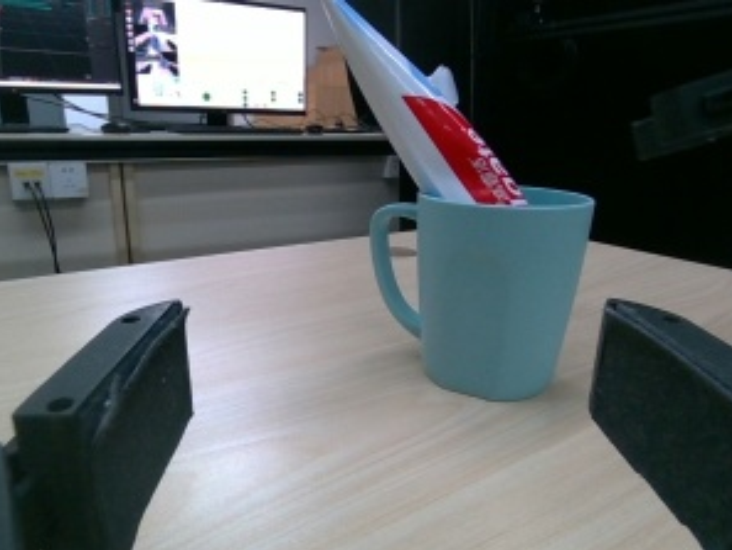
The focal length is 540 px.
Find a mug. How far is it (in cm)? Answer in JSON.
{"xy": [499, 252], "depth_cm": 24.7}
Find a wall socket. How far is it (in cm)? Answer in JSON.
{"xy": [60, 178], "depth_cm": 129.1}
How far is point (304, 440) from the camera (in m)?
0.240
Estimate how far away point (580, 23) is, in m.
1.294
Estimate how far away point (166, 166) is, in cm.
145.7
